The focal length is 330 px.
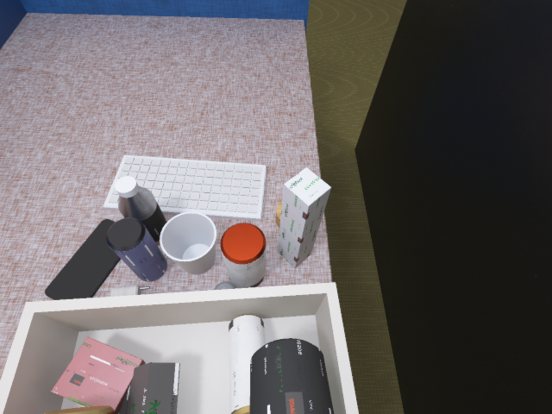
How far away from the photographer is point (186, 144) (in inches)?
28.46

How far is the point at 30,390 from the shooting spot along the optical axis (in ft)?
1.300

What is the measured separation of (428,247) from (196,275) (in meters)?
0.603

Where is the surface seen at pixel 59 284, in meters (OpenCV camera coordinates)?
(-0.360, 0.128, 0.541)

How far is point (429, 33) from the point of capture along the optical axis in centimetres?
84.4

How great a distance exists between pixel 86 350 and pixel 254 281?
0.247m

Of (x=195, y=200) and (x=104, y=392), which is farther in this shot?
(x=195, y=200)

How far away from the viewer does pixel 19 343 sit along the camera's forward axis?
1.277ft

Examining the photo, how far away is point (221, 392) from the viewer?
1.543 feet

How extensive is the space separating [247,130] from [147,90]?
0.936 ft

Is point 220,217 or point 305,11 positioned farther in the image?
point 305,11

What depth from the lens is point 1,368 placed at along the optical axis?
1.575 feet

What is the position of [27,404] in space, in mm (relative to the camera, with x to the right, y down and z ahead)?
(-297, 236, 389)

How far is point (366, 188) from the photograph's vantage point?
135.7 centimetres

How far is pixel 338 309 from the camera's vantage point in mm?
423

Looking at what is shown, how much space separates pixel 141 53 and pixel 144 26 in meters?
0.136

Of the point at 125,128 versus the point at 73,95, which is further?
the point at 73,95

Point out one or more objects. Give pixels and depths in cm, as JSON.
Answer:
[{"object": "keyboard", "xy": [197, 186], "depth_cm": 64.3}, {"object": "bottle", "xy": [140, 206], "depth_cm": 49.6}, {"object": "cup", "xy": [190, 241], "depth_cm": 58.0}, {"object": "box", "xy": [301, 216], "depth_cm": 43.0}]
